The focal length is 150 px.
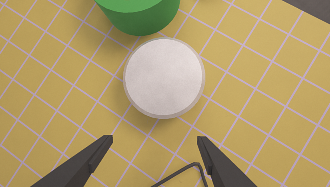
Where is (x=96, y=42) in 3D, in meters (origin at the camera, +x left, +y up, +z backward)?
(0.090, 0.067, -0.195)

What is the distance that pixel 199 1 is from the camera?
0.621ft

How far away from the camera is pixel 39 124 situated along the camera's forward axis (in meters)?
0.190

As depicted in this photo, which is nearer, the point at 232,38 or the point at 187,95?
the point at 187,95

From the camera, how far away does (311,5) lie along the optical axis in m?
0.179

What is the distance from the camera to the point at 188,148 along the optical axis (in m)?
0.175

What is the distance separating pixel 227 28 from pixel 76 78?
0.201 metres

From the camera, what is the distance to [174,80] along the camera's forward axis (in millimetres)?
147

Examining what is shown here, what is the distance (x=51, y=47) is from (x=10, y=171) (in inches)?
6.49

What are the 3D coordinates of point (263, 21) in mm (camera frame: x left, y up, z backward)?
(-119, 88, -181)

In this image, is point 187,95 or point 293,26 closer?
point 187,95

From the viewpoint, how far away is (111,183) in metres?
0.178

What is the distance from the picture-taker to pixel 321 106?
0.551 feet

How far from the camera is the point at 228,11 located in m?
0.185

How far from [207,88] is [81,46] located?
0.562 ft

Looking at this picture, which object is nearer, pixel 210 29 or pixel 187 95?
pixel 187 95

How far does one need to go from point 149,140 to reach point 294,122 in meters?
0.167
